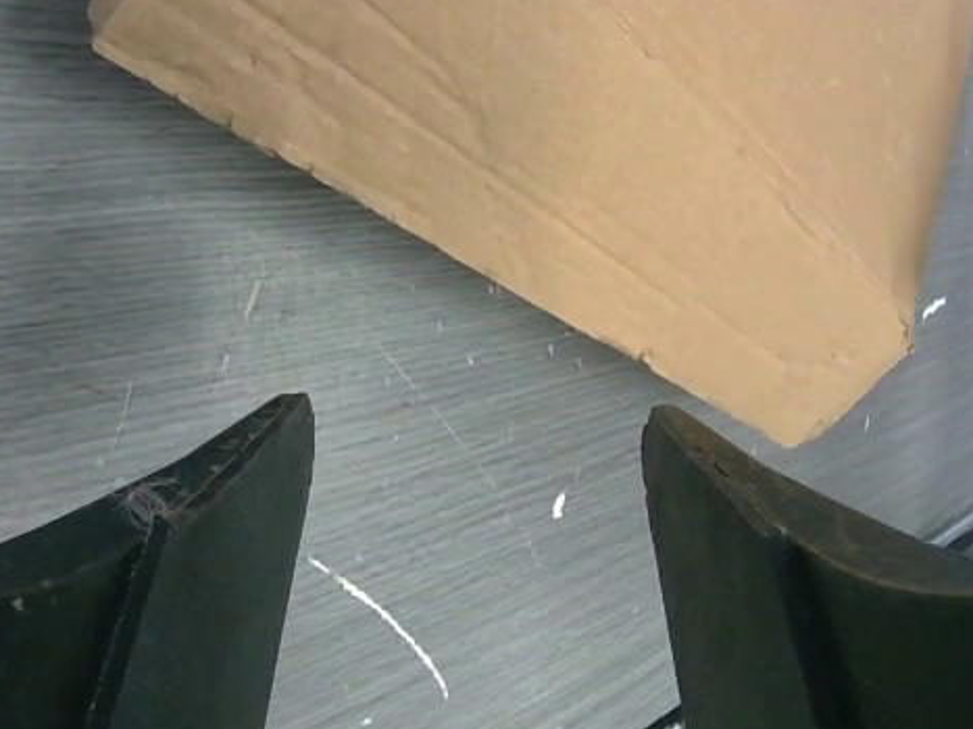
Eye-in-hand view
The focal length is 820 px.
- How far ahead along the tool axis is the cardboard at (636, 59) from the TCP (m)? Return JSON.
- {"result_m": 0.071}
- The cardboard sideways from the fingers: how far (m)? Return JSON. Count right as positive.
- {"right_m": 0.035}
